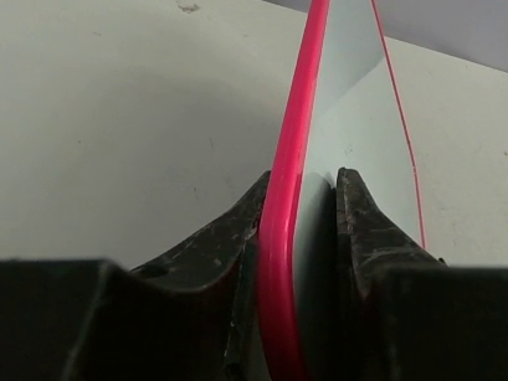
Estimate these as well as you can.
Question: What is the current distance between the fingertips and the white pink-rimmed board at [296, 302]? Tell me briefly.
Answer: Around 6.3 cm to the white pink-rimmed board at [296, 302].

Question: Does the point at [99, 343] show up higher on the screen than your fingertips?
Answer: No.

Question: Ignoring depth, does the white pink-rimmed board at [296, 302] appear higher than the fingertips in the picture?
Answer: No.

